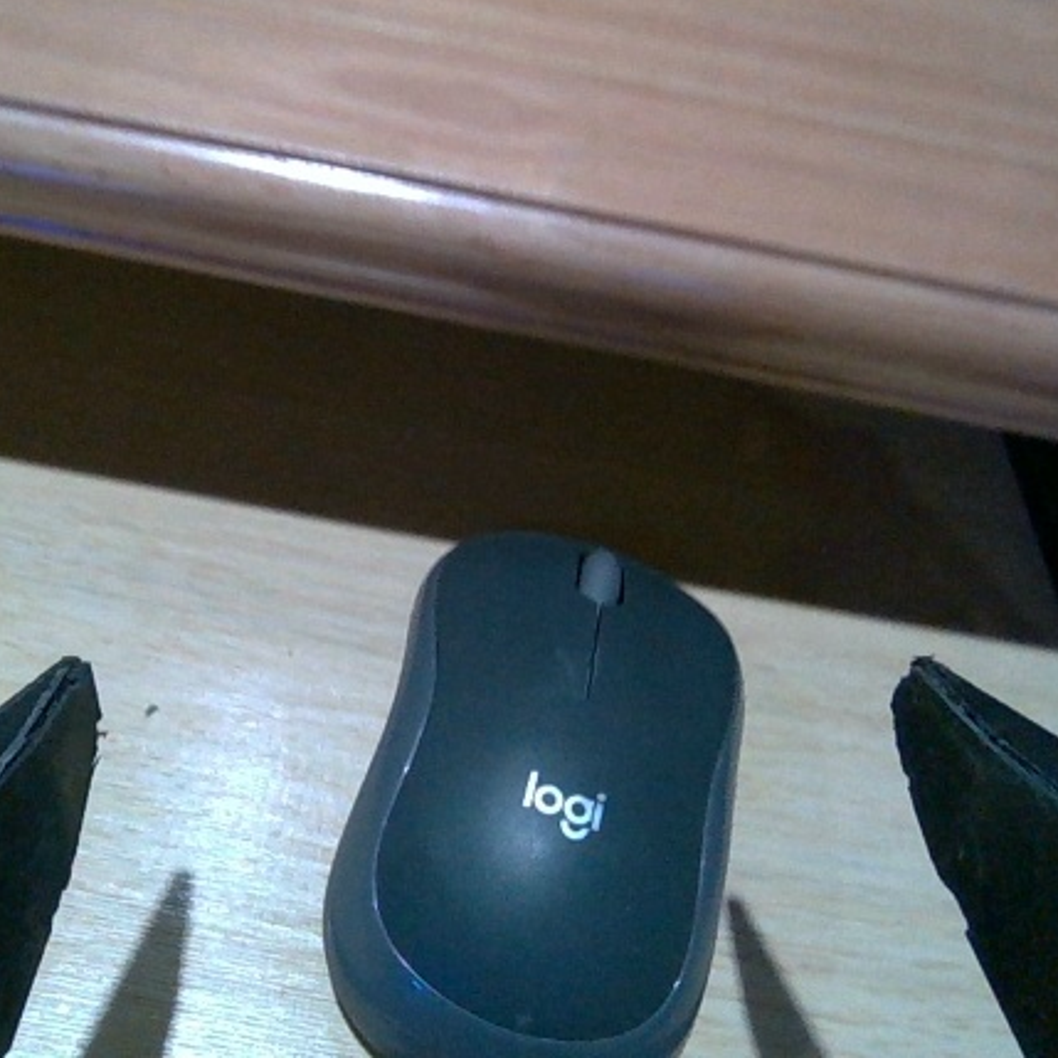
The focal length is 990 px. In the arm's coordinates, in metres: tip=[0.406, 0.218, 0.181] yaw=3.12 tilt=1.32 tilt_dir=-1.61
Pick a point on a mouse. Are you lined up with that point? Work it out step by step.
Mouse: pixel (543, 822)
Going straight down, the gripper lands at: (431, 876)
Error right in the picture ≈ 0.016 m
Error up in the picture ≈ 0.007 m
Picture right, in the arm's axes = (cos(yaw), sin(yaw)) = (cos(3.12), sin(3.12)) = (-1.000, 0.022)
Picture up, in the arm's axes = (-sin(yaw), cos(yaw)) = (-0.022, -1.000)
Move = error right × picture right + error up × picture up = 0.016 × (-1.000, 0.022) + 0.007 × (-0.022, -1.000) = (-0.016, -0.007) m
Goal = tip + move = (0.406, 0.218) + (-0.016, -0.007) = (0.390, 0.211) m
Length of the move = √((-0.016)² + (-0.007)²) = 0.017 m
Lined up (within 0.02 m)? 0.017 < 0.02, so yes
